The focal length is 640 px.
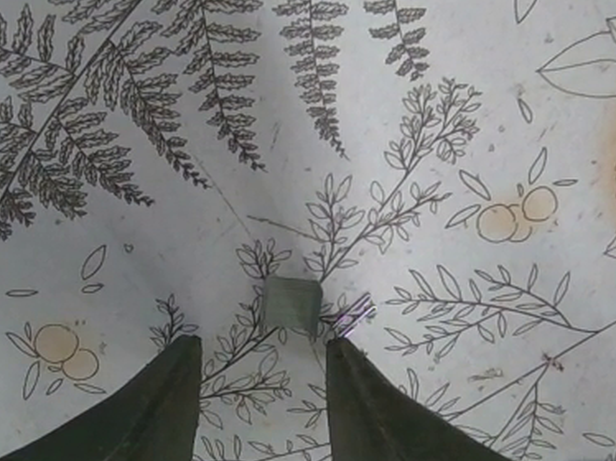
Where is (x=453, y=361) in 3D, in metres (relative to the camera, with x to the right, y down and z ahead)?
(0.035, 0.032, 0.156)

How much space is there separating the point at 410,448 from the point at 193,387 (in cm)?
6.4

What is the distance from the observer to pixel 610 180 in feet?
0.49

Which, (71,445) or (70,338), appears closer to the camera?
(71,445)

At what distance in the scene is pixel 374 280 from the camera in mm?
149

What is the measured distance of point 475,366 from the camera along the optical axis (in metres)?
0.16

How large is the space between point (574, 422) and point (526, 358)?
0.078ft

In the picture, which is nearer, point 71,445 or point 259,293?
point 71,445

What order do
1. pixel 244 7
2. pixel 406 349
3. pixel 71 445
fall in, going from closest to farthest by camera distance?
pixel 71 445 < pixel 244 7 < pixel 406 349

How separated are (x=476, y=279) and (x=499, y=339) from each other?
0.057 ft

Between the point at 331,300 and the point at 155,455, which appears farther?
the point at 331,300

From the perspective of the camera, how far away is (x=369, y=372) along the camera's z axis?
0.12 metres

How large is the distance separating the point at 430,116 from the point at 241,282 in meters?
0.06

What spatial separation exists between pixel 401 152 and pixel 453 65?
0.02m

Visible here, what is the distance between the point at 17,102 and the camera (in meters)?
0.13

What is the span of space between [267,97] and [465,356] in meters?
0.08

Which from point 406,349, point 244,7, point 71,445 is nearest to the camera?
point 71,445

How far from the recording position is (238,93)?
0.14 metres

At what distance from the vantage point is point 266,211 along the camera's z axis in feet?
0.47

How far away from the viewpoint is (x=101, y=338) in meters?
0.14

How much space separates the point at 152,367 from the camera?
4.60 inches

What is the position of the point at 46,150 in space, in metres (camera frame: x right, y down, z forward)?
(-0.055, -0.017, 0.133)

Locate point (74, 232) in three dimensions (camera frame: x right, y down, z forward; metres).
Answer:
(-0.051, 0.001, 0.138)
